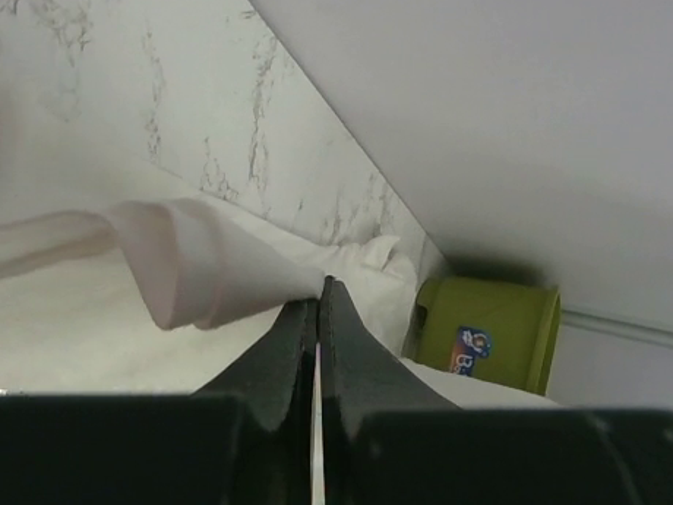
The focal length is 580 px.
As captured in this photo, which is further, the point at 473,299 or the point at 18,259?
the point at 473,299

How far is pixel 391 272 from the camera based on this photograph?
67.4 centimetres

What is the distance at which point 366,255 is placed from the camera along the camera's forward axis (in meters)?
0.608

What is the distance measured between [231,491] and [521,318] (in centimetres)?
70.9

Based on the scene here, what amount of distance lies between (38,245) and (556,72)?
317 millimetres

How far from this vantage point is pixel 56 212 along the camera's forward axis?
0.882 feet

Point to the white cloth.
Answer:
(199, 255)

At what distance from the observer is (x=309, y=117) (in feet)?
1.522

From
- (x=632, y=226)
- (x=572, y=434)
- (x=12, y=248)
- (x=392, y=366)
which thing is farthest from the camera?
(x=632, y=226)

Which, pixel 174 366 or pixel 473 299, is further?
pixel 473 299

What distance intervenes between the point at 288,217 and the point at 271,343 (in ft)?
1.208

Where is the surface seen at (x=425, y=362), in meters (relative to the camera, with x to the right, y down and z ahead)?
(0.111, 0.138, 0.735)

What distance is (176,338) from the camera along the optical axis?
37.3 centimetres

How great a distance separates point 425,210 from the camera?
2.244 ft

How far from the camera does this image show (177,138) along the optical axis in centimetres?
33.9

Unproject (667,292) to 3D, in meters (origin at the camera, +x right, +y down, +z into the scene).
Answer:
(0.403, 0.048, 0.705)

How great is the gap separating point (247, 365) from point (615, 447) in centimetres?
6.4

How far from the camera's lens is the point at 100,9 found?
10.85 inches
